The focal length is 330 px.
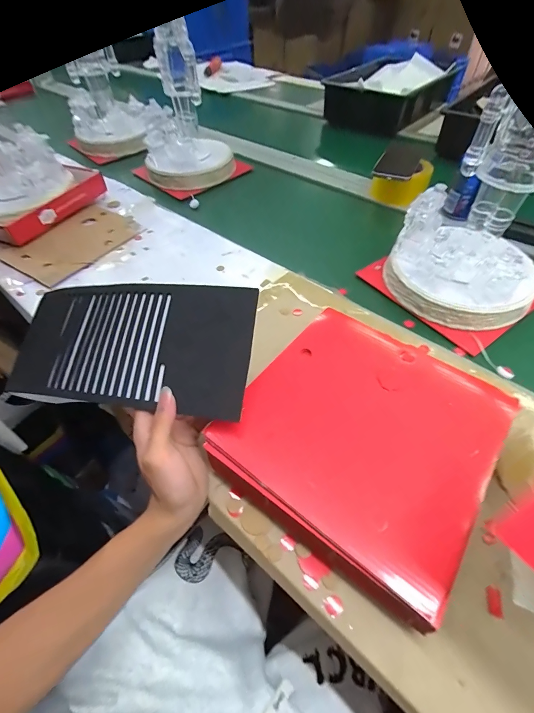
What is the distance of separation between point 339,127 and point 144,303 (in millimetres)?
1004

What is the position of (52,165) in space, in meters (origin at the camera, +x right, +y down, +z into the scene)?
(-0.462, -0.413, 0.719)

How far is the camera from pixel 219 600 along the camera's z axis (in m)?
0.44

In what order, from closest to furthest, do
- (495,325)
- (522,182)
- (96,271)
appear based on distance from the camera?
(522,182)
(495,325)
(96,271)

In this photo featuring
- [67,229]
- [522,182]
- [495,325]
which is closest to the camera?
[522,182]

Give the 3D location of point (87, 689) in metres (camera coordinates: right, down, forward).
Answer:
(-0.192, 0.357, 0.358)

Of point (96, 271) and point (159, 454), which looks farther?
point (96, 271)

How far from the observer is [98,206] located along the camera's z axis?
724 millimetres

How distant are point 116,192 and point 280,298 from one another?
19.88 inches

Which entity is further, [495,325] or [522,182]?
[495,325]

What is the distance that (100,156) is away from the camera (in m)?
0.99

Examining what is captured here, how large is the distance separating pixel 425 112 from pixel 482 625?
126.5cm

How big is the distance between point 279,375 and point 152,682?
1.181ft

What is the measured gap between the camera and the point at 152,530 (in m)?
0.29

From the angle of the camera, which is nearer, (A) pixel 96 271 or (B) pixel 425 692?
(B) pixel 425 692

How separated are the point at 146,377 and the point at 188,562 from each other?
0.30 m

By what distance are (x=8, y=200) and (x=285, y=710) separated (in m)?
0.96

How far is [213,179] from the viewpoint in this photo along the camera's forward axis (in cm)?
79.5

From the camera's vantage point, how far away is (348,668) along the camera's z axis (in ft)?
1.30

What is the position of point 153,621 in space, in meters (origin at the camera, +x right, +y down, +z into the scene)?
(-0.134, 0.314, 0.395)

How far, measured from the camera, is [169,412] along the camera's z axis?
29.7 centimetres

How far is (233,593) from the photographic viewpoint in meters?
0.46

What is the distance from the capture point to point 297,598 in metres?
0.28
